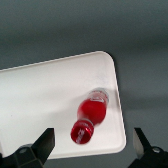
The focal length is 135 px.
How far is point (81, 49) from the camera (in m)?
0.332
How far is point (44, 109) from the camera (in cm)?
36.4
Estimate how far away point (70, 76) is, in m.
0.344
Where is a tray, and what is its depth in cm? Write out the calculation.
Location: (40, 95)
Edge pixels: (45, 61), (61, 158)
Span in pixels = √((61 − 45)² + (158 − 61)²) = 98 px
Real span ≈ 27.3 cm
Depth = focal length × real span ÷ span in pixels = 135 × 27.3 ÷ 98 = 37.6 cm
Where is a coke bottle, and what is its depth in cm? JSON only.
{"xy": [89, 118], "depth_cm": 20.0}
